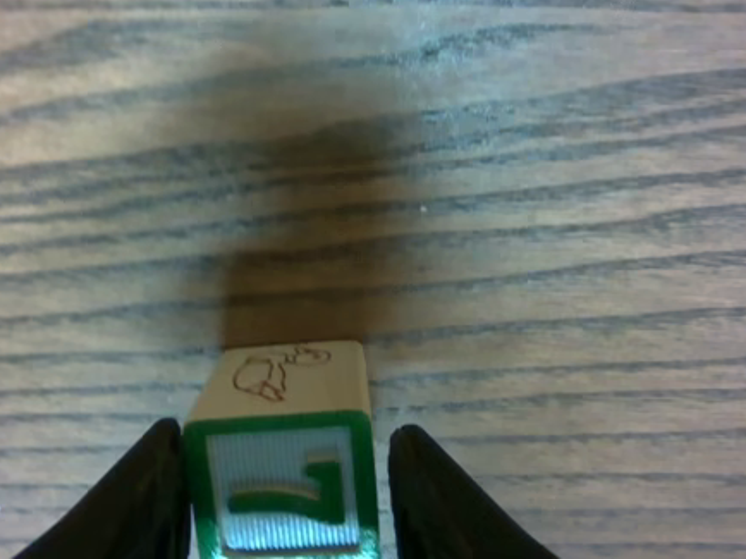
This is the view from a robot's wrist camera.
Give me the fingertip distance to the green-faced cube at [279, 430]. Give it in cm. Number only. Answer: 1.3
